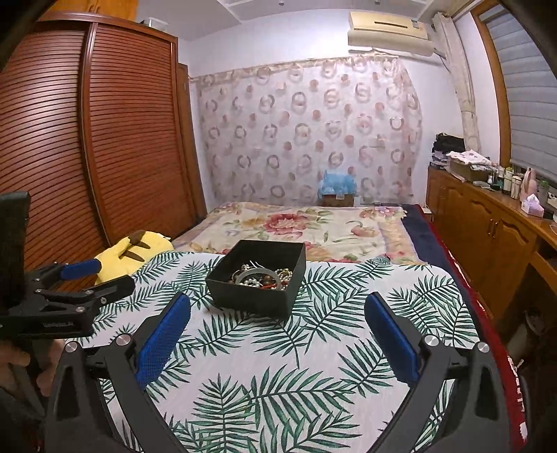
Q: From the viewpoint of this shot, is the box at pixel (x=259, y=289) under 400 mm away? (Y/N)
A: Y
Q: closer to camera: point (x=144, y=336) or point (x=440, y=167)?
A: point (x=144, y=336)
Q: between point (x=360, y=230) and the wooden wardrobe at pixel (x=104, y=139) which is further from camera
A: point (x=360, y=230)
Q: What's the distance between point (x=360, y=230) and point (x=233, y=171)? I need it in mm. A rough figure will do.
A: 1606 mm
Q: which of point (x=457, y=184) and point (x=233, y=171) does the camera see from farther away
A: point (x=233, y=171)
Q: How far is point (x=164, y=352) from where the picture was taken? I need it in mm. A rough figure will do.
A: 77 mm
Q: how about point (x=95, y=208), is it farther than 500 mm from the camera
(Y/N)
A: Y
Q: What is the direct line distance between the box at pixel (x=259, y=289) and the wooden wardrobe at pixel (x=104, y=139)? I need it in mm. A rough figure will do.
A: 1007 mm
